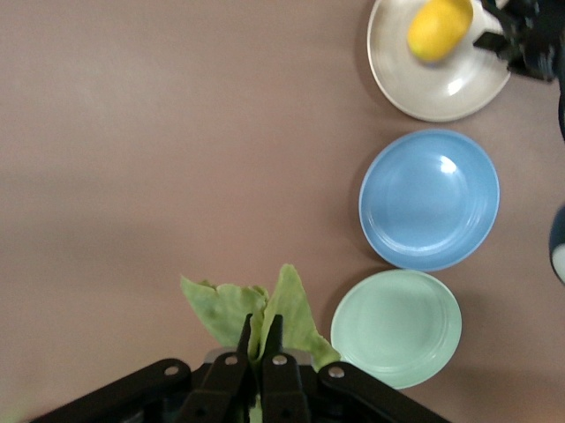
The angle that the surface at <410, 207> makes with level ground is 1 deg.
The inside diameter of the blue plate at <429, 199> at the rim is 18.4 centimetres.
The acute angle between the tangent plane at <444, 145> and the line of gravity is 69 deg.
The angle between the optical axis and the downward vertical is 11 deg.
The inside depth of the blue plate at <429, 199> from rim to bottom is 1.8 centimetres.
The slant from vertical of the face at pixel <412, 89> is 80 deg.
